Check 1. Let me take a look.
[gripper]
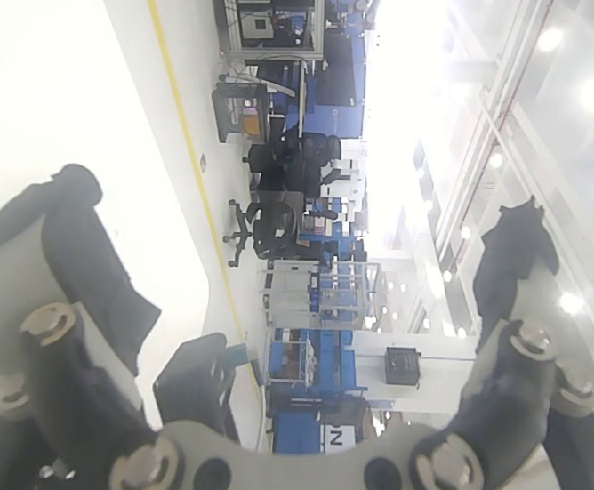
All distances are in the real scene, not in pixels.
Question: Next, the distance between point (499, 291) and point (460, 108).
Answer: around 7.03 m

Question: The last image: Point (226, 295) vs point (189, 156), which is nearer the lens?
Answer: point (189, 156)

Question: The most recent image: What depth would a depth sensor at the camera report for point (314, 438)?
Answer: around 5.76 m

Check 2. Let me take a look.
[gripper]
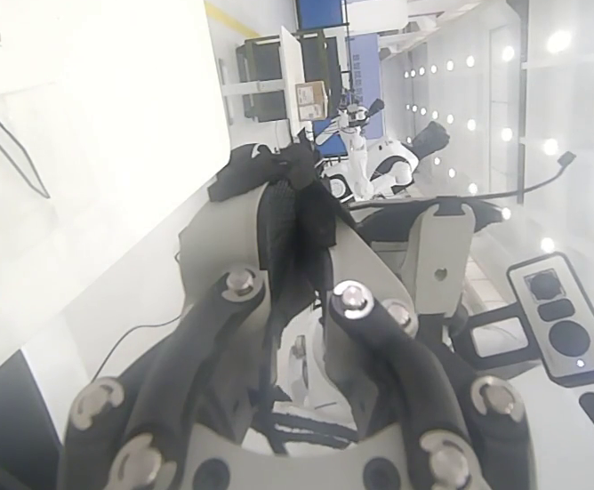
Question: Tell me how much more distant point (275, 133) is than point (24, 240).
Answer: around 3.94 m

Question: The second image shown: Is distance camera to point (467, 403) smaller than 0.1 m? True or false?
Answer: true

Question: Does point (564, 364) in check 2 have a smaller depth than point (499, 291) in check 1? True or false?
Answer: false

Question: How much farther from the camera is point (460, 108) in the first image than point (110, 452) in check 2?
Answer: 6.12 m

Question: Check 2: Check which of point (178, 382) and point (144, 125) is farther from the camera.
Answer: point (144, 125)

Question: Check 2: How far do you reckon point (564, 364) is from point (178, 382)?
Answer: around 0.21 m

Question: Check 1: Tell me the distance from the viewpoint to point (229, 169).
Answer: around 3.79 m

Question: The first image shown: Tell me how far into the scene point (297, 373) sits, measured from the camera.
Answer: around 5.79 m

